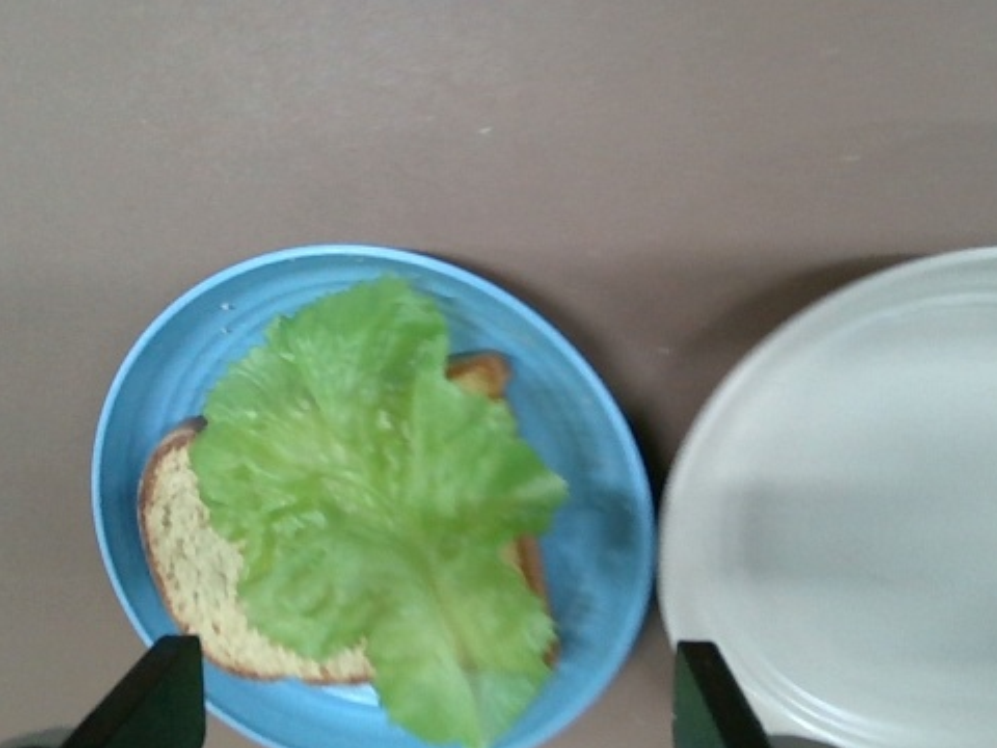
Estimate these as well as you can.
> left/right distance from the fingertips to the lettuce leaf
left 2.3 cm
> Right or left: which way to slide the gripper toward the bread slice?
left
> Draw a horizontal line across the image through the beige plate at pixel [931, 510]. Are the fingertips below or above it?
below
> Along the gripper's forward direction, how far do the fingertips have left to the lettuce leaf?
9.0 cm
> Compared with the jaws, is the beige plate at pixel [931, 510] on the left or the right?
right
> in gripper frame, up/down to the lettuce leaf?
up 0.8 cm
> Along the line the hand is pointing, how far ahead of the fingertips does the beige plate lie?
9.7 cm
